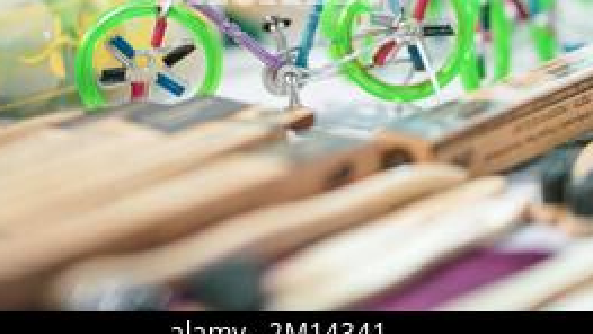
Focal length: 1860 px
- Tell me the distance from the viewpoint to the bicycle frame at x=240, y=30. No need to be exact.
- 65cm or so.
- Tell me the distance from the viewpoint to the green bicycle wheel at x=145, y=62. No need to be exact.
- 62cm or so.
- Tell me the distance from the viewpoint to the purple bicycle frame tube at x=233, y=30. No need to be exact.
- 64cm or so.
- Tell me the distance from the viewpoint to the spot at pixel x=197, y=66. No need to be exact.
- 63cm or so.
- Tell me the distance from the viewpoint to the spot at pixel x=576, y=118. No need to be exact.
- 62cm or so.
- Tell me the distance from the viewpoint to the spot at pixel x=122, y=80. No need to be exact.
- 62cm or so.
